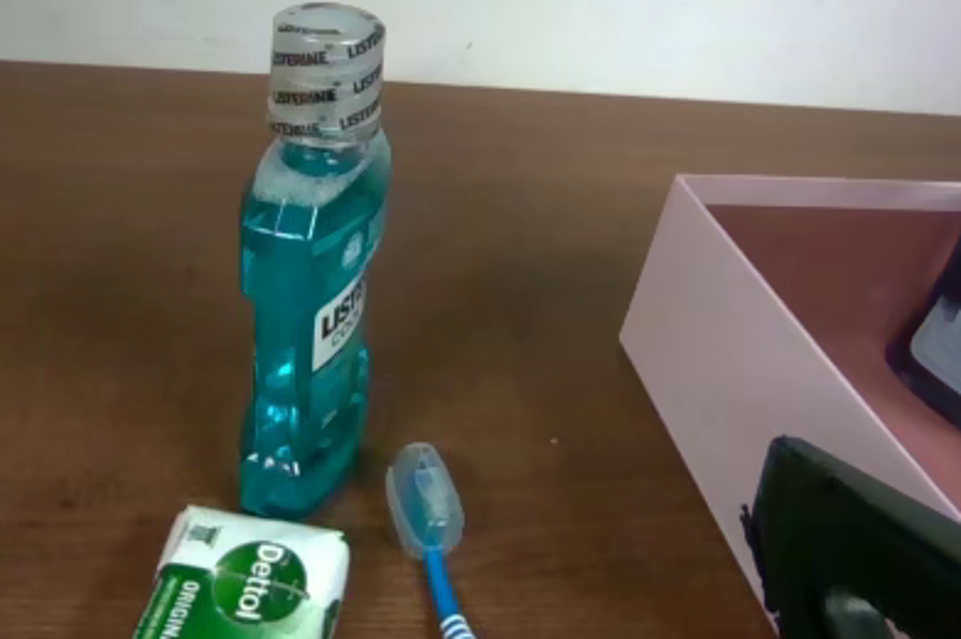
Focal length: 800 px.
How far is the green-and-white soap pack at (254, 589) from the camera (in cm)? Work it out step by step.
True size ≈ 5.3 cm
Edges: (159, 574), (341, 604)
Size in pixels = √((341 - 159)² + (604 - 574)²) = 184 px
Depth = focal length · true size / size in pixels = 800 · 5.3 / 184 = 23.0 cm
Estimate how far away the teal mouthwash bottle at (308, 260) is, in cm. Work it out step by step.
True size ≈ 3.8 cm
Edges: (241, 254), (364, 266)
Size in pixels = √((364 - 241)² + (266 - 254)²) = 124 px
Depth = focal length · true size / size in pixels = 800 · 3.8 / 124 = 24.5 cm
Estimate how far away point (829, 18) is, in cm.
63.0
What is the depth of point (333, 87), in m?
0.213
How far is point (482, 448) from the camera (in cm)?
32.2
